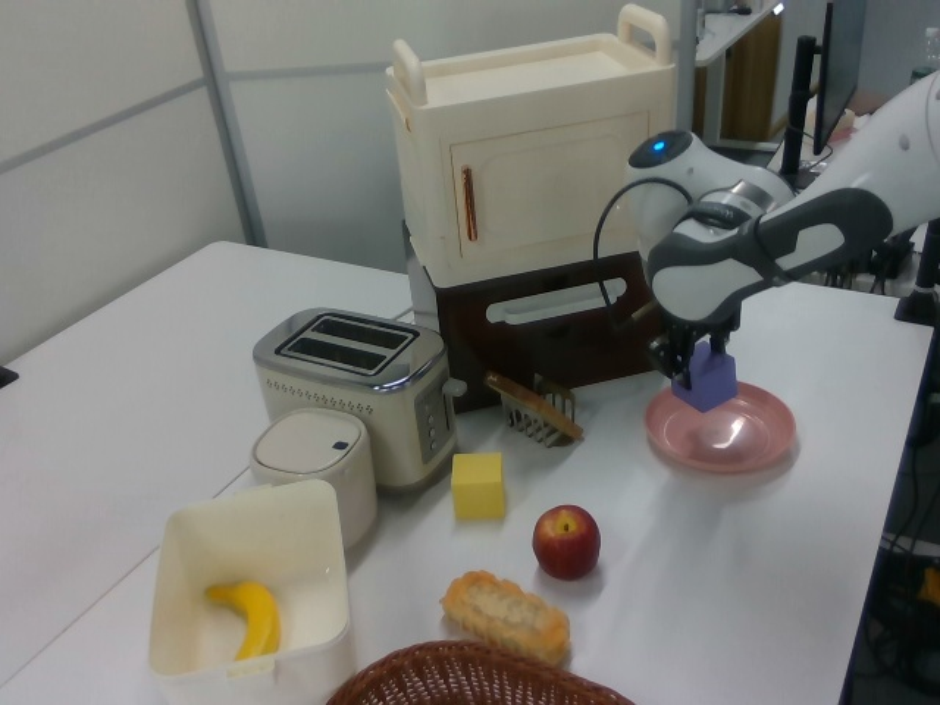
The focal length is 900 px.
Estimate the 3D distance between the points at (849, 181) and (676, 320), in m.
0.363
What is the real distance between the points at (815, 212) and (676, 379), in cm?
43.5
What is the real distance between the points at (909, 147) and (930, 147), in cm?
1.6
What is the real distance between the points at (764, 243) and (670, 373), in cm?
35.3
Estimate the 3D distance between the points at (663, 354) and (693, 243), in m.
0.261
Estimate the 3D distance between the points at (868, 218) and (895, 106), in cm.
9.0
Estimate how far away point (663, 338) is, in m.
1.094
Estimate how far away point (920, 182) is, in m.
0.699
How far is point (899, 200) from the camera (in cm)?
71.3
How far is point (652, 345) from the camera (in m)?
1.094
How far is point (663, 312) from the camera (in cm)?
107.4
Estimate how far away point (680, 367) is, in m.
1.125
